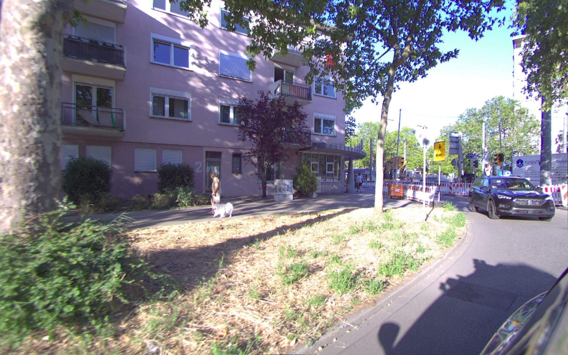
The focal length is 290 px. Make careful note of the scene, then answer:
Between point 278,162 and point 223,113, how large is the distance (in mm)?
4832

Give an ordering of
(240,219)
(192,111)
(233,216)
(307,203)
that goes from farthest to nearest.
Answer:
(192,111) > (307,203) > (233,216) > (240,219)

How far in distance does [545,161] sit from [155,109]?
27512 mm

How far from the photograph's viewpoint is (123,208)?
11853 mm

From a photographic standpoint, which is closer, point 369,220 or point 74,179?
point 369,220

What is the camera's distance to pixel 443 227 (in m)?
7.86

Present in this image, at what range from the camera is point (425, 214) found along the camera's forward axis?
33.2 ft

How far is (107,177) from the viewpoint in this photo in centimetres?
1246

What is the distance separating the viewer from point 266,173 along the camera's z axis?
54.7ft

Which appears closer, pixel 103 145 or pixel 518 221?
pixel 518 221

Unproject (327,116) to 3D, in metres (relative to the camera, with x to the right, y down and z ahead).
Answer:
(3.49, -4.08, 21.66)

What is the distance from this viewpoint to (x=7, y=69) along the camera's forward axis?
2.65 m

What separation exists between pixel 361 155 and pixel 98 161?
20.6 m

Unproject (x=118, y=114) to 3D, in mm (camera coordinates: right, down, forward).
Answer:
(-8067, -2843, 14658)

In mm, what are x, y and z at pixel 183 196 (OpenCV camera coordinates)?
(-4095, 925, 12453)

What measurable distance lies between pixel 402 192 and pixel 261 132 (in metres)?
11.4

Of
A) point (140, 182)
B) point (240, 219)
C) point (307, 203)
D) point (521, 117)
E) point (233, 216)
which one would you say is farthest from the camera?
point (521, 117)

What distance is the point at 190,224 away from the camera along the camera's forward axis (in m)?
8.20

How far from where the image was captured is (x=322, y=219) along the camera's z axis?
8.94 m

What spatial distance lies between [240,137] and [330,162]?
7359 millimetres

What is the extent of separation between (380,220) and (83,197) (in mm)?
10165

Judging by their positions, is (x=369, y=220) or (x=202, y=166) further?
(x=202, y=166)

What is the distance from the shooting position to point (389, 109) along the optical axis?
408 inches
